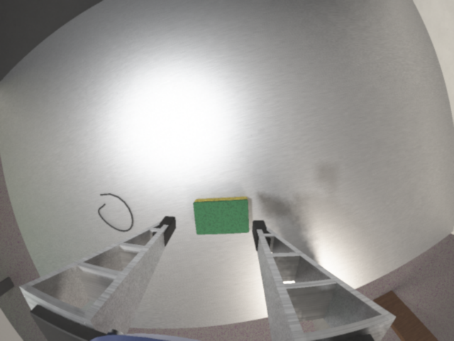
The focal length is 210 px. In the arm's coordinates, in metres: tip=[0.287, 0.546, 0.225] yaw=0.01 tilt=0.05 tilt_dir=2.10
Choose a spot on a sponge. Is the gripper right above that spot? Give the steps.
Sponge: at (221, 215)
Going straight down, the gripper lands at: (227, 173)
Gap right in the picture ≈ -0.007 m
Gap up in the picture ≈ -0.079 m
Picture right, in the arm's axes = (cos(yaw), sin(yaw)) = (cos(0.01), sin(0.01)) = (1.000, 0.010)
Picture up, in the arm's axes = (-sin(yaw), cos(yaw)) = (-0.010, 1.000)
Move = gap right × picture right + gap up × picture up = -0.007 × (1.000, 0.010) + (-0.079) × (-0.010, 1.000) = (-0.006, -0.079) m
Target = tip + move = (0.287, 0.546) + (-0.006, -0.079) = (0.281, 0.467) m
Length of the move = √((-0.006)² + (-0.079)²) = 0.079 m
Lined up (within 0.02 m)? 0.079 ≥ 0.02, so no
